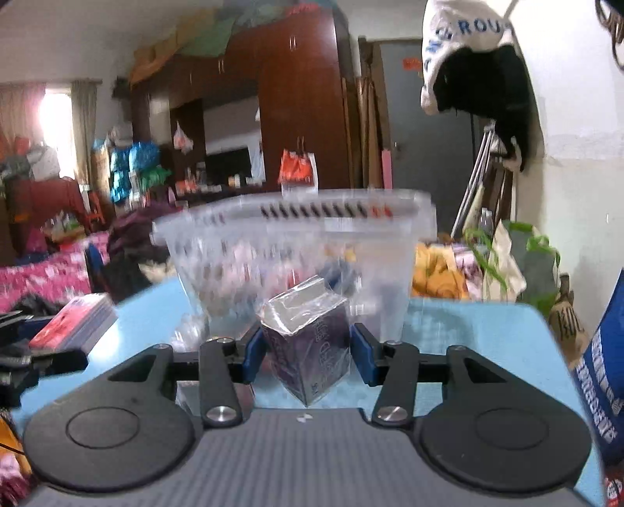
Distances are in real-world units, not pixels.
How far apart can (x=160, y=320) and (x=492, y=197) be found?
1641mm

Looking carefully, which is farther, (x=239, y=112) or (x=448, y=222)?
(x=239, y=112)

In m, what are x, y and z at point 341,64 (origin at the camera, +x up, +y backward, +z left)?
(1.618, -2.010, -0.271)

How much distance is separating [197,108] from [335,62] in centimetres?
177.0

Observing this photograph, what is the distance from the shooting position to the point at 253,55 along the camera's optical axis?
2.15 meters

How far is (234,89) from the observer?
240.4 cm

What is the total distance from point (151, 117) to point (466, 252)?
11.360ft

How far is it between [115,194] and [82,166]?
0.72m

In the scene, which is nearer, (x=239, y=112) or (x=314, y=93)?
(x=314, y=93)

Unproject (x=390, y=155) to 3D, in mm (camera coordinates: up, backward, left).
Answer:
(923, -2381, -721)

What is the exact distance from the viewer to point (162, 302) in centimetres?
39.9

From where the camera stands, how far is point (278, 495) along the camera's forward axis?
38 millimetres

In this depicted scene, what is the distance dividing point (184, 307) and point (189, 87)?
3.02 m

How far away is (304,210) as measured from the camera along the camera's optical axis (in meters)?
0.39

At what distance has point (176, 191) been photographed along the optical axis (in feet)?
9.65

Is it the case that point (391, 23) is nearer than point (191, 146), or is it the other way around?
point (391, 23)

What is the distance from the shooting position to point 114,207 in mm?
2861

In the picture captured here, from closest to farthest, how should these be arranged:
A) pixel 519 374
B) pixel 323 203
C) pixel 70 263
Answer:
pixel 519 374, pixel 323 203, pixel 70 263

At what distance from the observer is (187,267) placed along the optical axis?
0.29 m

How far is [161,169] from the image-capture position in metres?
2.80

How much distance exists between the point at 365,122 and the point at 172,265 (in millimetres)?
2119

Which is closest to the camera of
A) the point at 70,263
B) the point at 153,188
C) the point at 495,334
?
the point at 495,334

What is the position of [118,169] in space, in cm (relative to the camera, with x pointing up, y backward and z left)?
(104.4, -269.7, 218.0)
